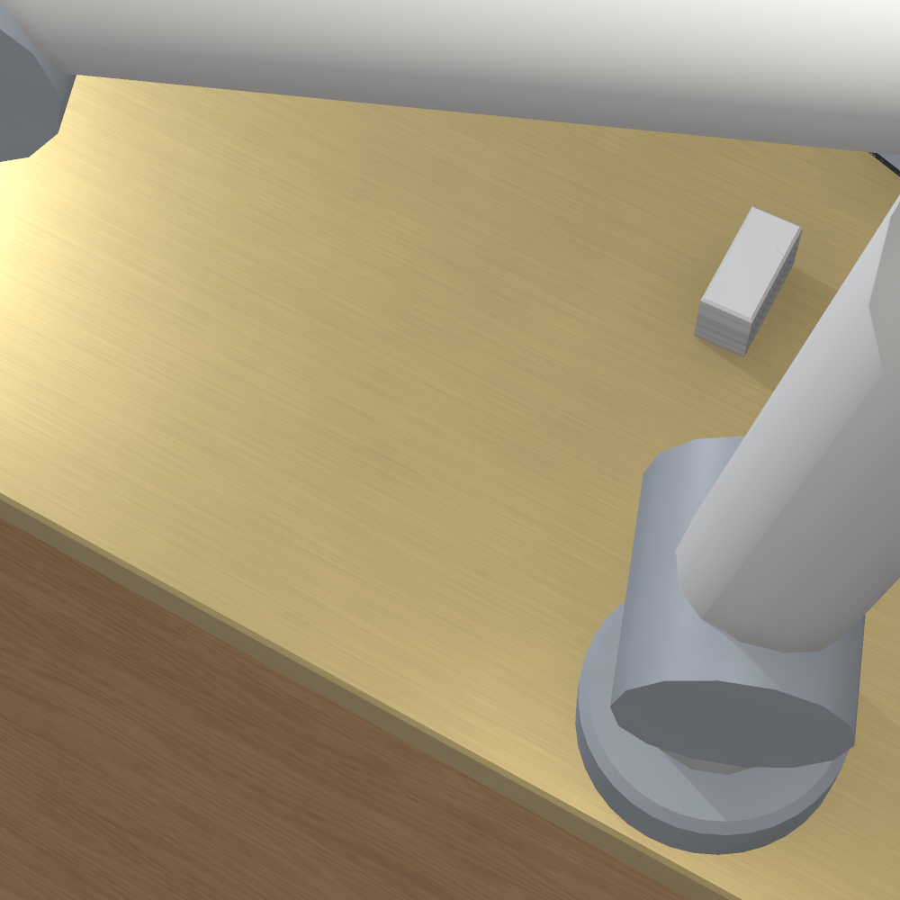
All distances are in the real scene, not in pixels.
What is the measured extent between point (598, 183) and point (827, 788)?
0.303m

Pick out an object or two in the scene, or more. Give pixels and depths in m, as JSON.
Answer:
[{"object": "block", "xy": [747, 282], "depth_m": 0.839}]

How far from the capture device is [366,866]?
150.8cm

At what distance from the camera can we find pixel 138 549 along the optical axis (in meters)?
0.823

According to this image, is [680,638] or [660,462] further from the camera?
[660,462]

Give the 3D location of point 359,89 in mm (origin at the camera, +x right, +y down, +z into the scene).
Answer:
(-22, -86, 474)

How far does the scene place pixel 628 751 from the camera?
29.29 inches

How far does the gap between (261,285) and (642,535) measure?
274 millimetres

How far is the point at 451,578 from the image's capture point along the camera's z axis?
2.673 ft

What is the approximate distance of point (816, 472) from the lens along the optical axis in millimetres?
528

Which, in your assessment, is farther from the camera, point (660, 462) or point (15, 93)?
point (660, 462)

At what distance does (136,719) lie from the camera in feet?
5.129

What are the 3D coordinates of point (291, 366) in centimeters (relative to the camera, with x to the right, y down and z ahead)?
(-6.9, -3.6, 86.1)

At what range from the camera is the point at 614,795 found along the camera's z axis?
0.750m

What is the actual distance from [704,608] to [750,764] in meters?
0.085

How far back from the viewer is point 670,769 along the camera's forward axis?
2.429 ft

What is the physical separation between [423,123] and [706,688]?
0.380m

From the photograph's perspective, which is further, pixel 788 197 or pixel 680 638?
pixel 788 197
